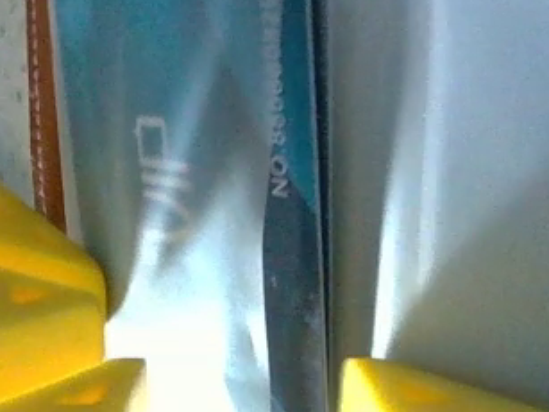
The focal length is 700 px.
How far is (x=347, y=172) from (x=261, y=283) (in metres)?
0.021

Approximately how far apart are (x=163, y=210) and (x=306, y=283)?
0.092 feet

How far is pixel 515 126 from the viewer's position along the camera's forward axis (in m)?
0.076

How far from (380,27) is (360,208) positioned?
23 mm

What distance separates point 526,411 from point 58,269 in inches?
3.10

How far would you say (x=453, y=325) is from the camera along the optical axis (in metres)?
0.087

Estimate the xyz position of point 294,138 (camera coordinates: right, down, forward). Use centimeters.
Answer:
(0.2, -0.9, 9.2)

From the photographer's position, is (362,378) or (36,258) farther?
(36,258)

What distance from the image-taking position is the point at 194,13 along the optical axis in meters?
0.095

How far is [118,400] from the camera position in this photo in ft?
0.259

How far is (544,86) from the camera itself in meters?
0.074

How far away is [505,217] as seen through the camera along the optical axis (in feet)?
0.262

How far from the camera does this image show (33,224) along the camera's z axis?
0.419 ft

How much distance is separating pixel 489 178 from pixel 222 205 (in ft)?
0.128

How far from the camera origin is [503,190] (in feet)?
0.260

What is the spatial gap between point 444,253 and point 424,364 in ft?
0.050

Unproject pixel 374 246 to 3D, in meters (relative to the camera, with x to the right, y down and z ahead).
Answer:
(0.013, 0.005, 0.092)

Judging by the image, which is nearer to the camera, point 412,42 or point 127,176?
point 412,42

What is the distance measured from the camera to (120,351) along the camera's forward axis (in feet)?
0.420

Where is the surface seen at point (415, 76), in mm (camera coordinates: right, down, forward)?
(17, -15, 82)

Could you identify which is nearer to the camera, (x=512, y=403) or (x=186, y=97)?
(x=512, y=403)

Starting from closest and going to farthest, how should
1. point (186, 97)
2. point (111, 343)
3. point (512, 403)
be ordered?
point (512, 403) → point (186, 97) → point (111, 343)

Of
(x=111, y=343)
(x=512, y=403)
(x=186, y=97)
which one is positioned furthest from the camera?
(x=111, y=343)
